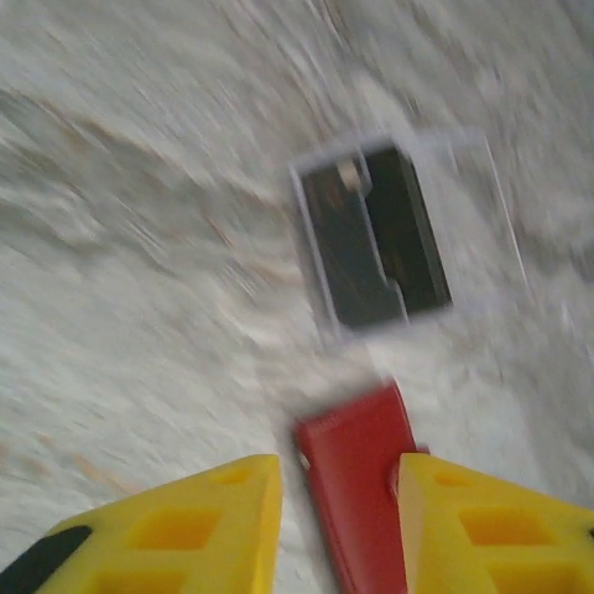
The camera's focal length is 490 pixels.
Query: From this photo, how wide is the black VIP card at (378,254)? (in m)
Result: Close to 0.06 metres.
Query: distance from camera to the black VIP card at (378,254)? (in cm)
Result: About 25 centimetres.
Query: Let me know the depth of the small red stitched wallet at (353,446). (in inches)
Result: Looks like 10 inches.
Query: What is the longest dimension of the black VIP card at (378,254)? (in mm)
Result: Around 90 millimetres, longest side.
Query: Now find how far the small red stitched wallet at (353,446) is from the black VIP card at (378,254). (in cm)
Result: Around 10 centimetres.
